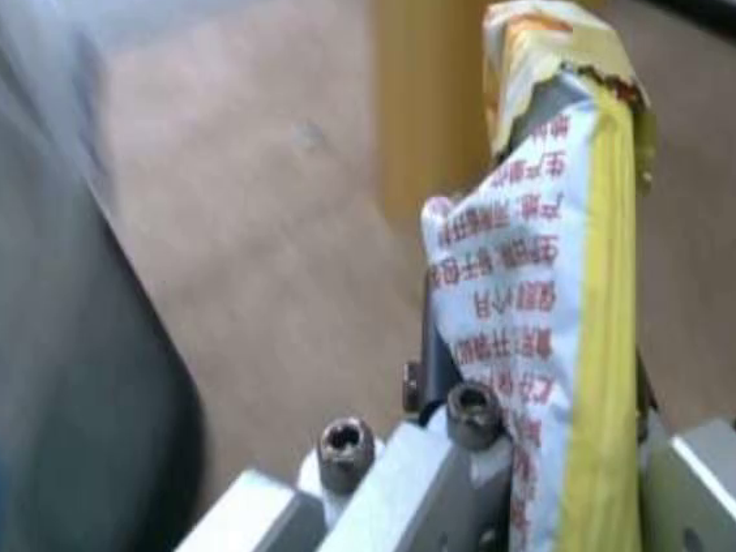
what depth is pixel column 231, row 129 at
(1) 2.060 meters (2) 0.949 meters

(2) 0.949 meters

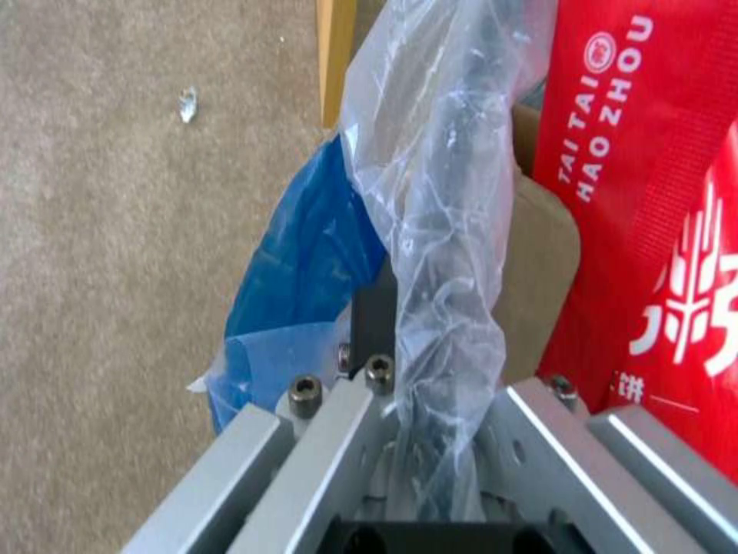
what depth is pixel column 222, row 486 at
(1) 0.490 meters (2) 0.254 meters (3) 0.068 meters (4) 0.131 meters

(3) 0.068 meters

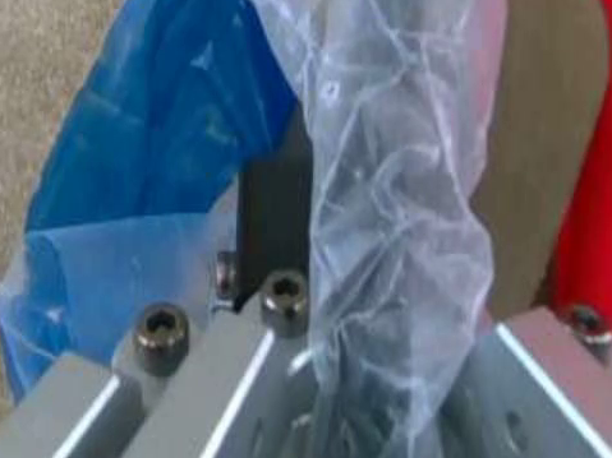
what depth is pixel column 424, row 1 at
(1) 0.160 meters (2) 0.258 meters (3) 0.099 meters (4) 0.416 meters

(3) 0.099 meters

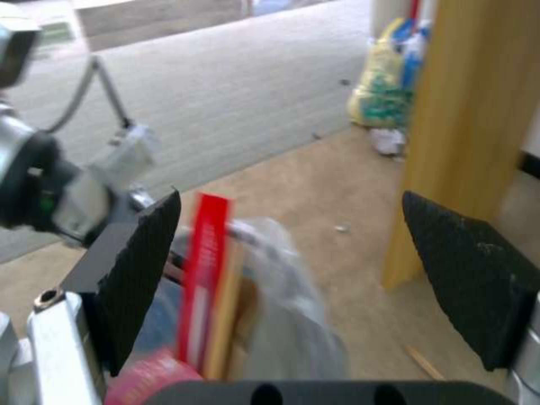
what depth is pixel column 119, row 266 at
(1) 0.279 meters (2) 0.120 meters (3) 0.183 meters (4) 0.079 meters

(4) 0.079 meters

